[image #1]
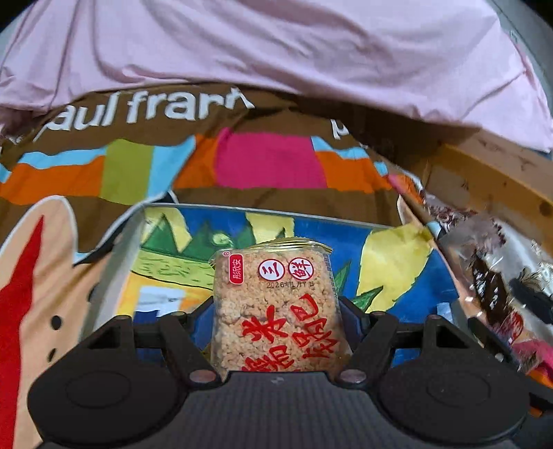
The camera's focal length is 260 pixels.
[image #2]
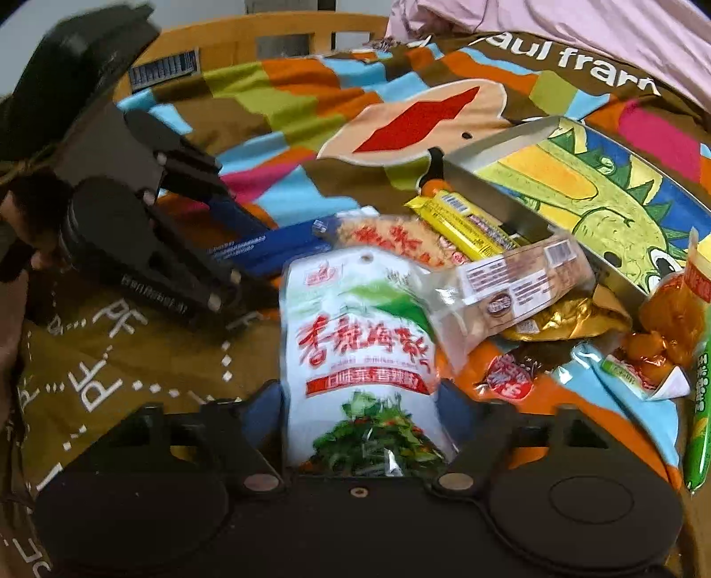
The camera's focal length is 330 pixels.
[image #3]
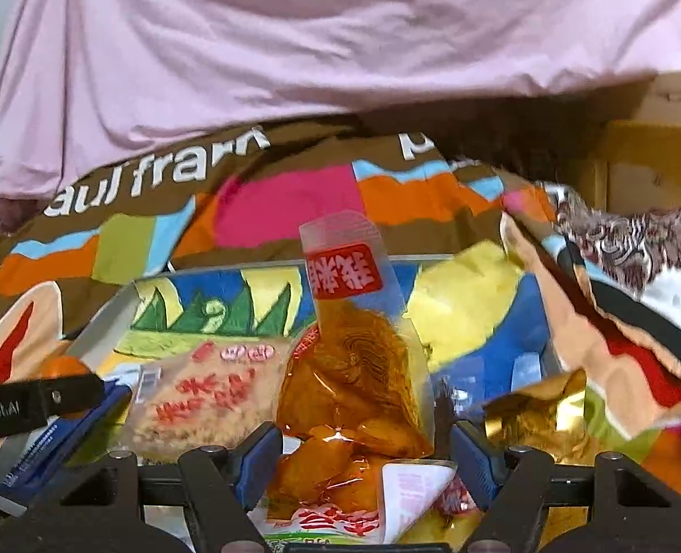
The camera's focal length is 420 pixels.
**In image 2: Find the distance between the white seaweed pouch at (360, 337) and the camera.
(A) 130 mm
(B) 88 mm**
(A) 130 mm

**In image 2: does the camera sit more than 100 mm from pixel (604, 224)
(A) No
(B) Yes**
(B) Yes

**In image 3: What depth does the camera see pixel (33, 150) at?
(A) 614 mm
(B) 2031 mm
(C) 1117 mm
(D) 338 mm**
(A) 614 mm

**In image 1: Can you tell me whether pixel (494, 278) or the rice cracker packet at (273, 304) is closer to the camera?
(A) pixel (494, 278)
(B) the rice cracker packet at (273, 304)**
(B) the rice cracker packet at (273, 304)

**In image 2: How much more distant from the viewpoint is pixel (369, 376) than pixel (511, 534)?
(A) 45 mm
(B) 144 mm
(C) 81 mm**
(C) 81 mm

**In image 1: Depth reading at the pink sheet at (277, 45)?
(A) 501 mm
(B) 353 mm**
(B) 353 mm

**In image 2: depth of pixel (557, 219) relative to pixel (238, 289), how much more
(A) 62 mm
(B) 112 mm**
(B) 112 mm

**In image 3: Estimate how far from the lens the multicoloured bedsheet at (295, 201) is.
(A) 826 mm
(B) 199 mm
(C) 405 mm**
(C) 405 mm

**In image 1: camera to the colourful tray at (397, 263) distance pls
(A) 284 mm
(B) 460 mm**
(A) 284 mm

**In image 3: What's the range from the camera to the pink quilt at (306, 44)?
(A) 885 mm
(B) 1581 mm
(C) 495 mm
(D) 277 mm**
(C) 495 mm

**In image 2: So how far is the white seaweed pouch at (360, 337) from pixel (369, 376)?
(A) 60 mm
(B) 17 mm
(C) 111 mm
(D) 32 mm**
(B) 17 mm

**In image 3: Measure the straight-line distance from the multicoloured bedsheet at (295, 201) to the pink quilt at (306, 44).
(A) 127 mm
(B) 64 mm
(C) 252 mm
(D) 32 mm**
(C) 252 mm

